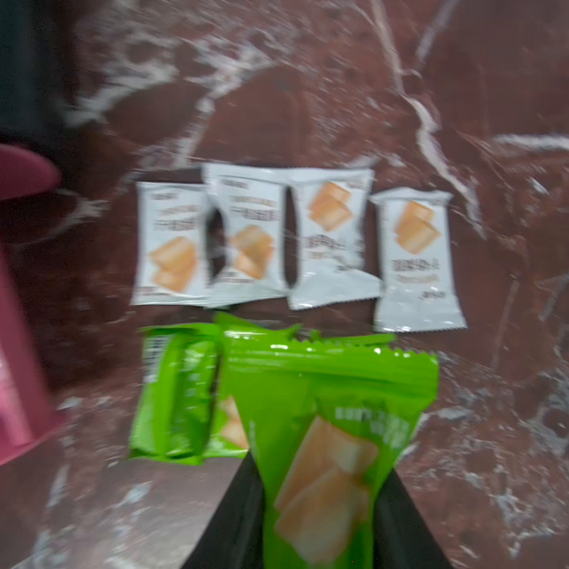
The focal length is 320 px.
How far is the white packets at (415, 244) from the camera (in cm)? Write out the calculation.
True size ≈ 8.6 cm
Endpoints: (412, 189), (421, 331)
Apparent size = √((421 − 412)² + (331 − 189)²) = 142 px
Depth = focal length × true size / apparent size = 320 × 8.6 / 142 = 19.4 cm
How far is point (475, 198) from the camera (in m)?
0.231
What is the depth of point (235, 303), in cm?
19.8
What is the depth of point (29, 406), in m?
0.143
